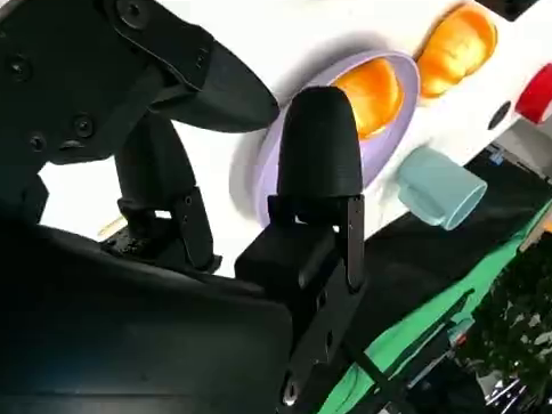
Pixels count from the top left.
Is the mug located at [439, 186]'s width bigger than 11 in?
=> no
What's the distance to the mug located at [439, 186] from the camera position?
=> ~56.5 cm
